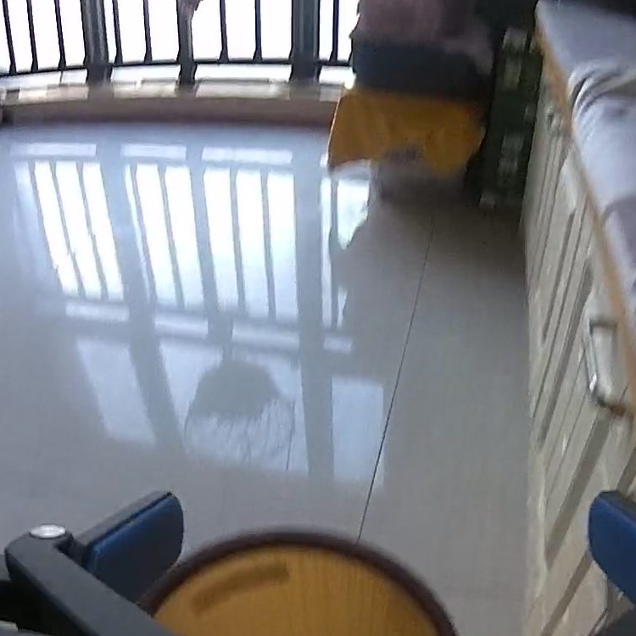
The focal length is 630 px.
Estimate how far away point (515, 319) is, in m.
1.152
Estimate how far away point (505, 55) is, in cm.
127.4
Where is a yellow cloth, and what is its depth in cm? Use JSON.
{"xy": [375, 125], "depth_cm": 135.9}
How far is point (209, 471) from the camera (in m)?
0.841
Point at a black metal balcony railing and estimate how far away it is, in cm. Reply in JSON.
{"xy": [40, 22], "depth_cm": 191.2}
